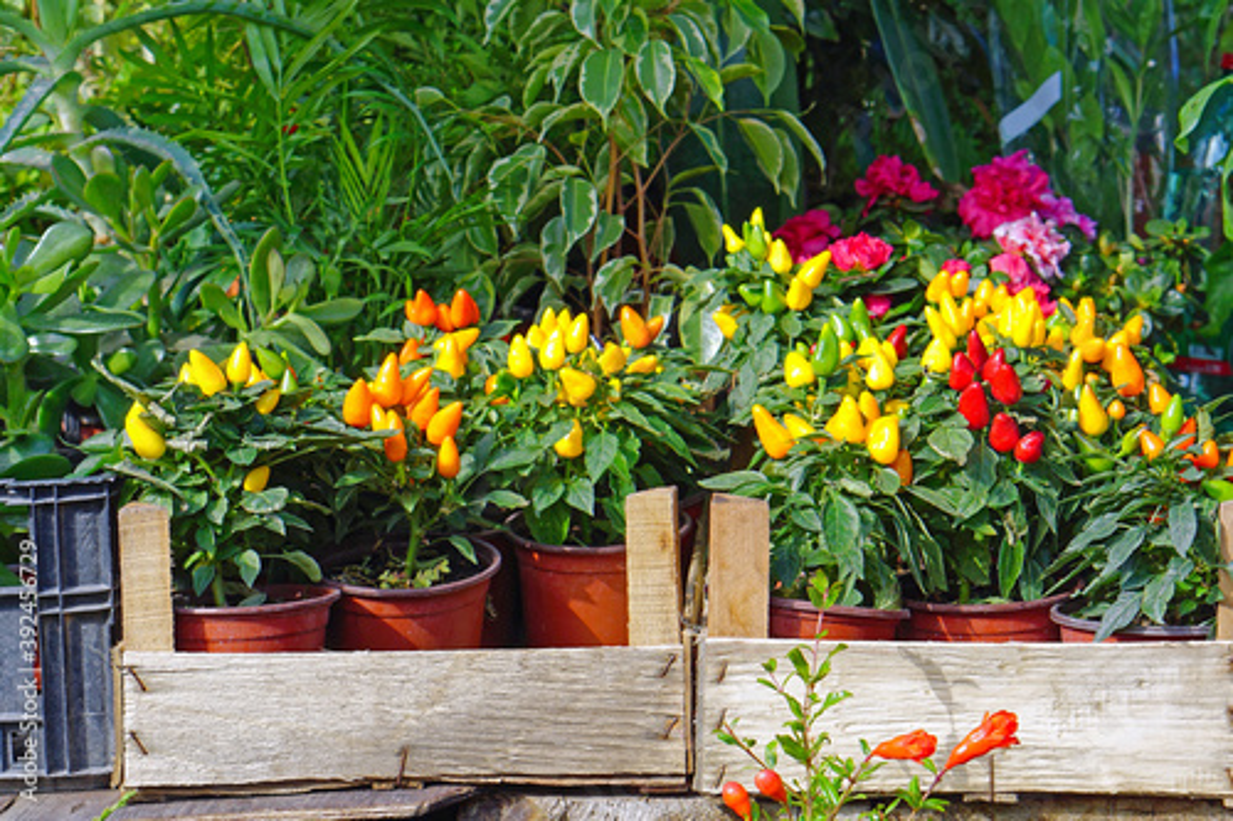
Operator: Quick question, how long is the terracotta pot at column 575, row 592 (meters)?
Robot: 0.13
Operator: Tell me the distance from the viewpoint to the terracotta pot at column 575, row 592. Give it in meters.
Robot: 1.28
